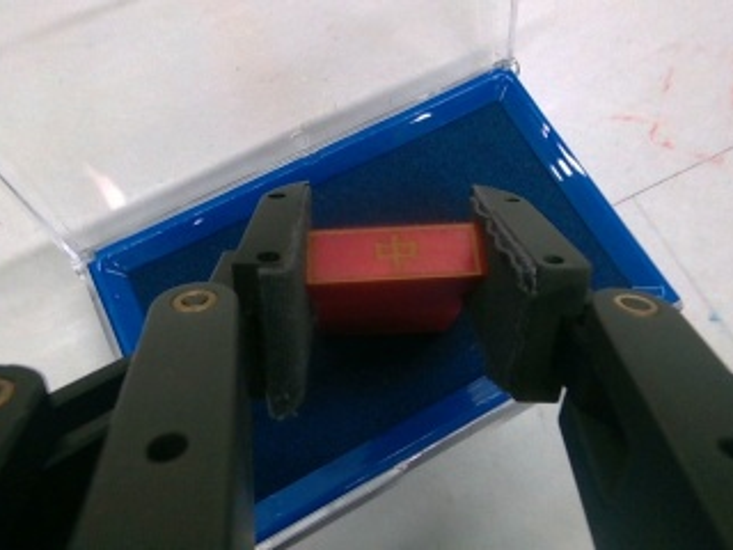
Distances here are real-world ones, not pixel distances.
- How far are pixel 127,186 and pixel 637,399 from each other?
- Around 5.8 in, point to point.
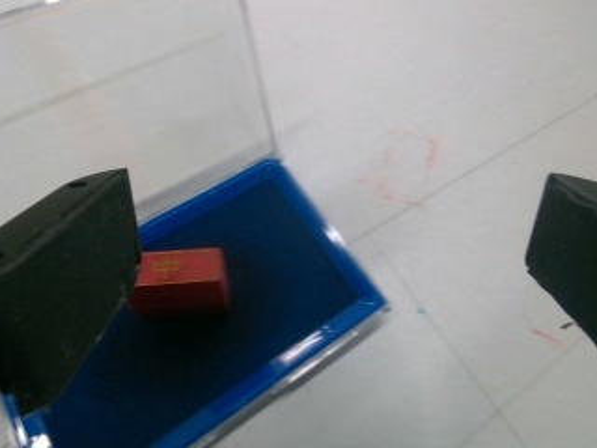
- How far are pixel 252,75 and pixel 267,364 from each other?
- Around 6.2 in, point to point.
